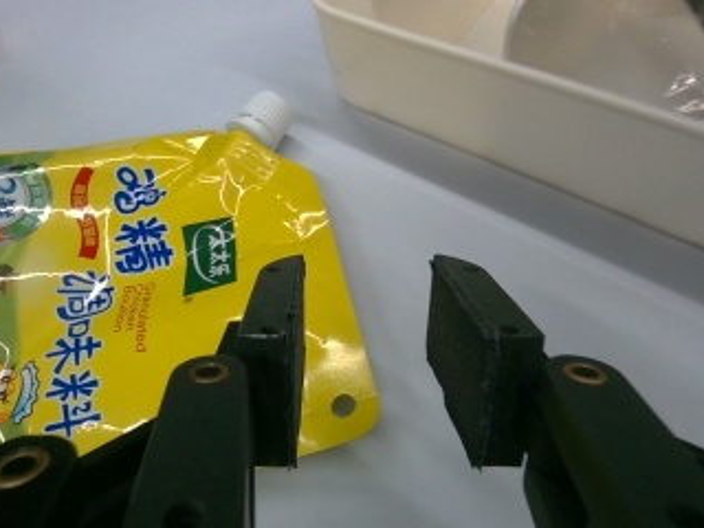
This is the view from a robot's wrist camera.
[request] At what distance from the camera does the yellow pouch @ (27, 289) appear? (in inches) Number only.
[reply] 6
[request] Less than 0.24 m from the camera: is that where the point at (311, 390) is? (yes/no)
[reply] Yes.
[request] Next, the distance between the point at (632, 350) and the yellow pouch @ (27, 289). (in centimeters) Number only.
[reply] 20
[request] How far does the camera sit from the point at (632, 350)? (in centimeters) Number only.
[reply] 15
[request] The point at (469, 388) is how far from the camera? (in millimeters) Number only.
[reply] 81
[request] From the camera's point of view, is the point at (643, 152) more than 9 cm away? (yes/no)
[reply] Yes.
